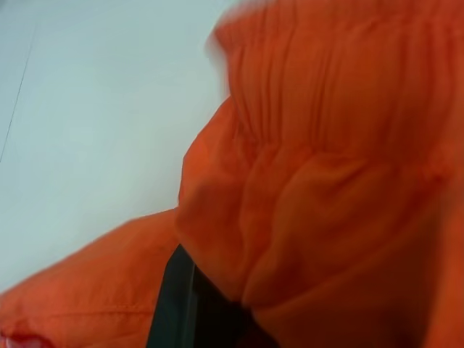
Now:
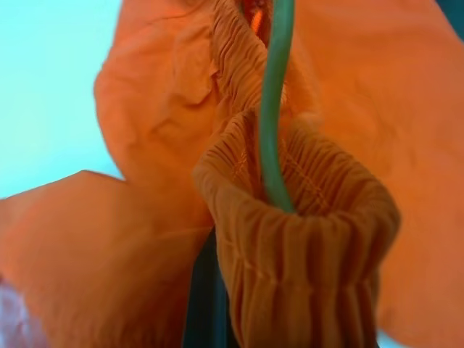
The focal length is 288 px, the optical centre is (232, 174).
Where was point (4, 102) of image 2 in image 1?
[49, 253]
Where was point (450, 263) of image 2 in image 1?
out of view
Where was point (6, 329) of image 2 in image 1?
out of view
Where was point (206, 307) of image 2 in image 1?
on the gripper
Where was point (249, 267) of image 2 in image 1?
moved
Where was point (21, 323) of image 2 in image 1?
out of view
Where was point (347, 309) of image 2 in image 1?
on the gripper
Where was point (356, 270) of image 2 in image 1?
on the gripper
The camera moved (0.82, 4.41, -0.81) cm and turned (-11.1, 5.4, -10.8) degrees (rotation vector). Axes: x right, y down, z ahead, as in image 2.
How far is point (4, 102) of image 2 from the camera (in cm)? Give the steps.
In image 1: (49, 253)
Lens distortion: too large to triangulate
Depth: about 21.2 cm
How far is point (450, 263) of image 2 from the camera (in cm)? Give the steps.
In image 1: out of view, so can't triangulate
Depth: about 12.5 cm
